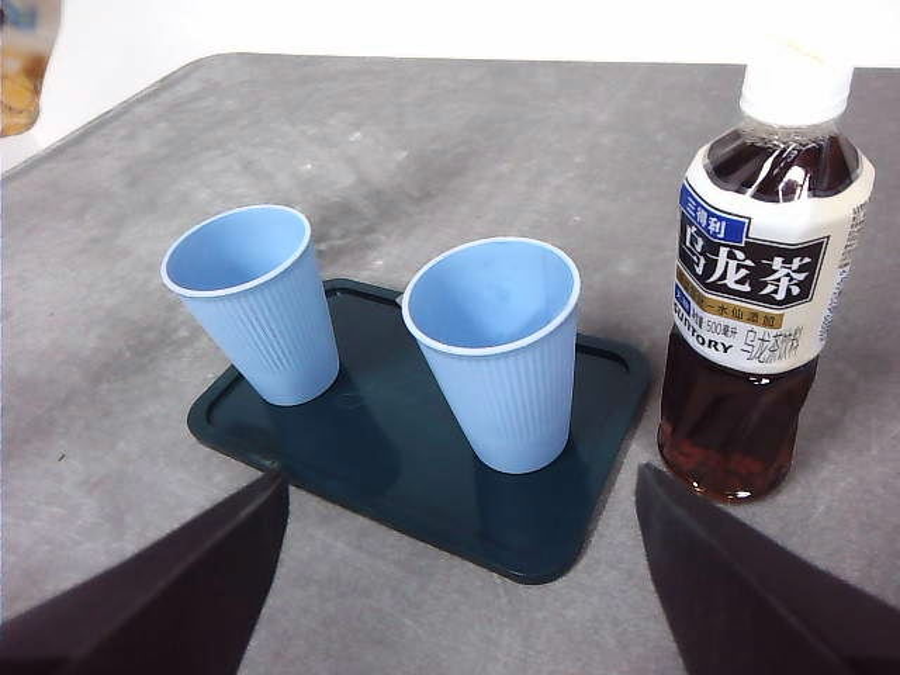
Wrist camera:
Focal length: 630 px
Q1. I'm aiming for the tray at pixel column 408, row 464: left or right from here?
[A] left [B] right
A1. A

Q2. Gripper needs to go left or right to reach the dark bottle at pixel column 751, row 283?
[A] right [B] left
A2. A

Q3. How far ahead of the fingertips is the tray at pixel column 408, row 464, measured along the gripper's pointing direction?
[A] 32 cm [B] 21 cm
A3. B

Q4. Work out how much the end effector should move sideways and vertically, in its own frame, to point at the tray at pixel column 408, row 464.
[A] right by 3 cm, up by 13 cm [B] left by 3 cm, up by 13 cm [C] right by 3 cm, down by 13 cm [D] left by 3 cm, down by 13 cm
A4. D

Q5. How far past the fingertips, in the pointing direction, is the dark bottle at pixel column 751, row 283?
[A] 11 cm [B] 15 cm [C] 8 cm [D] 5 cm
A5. A

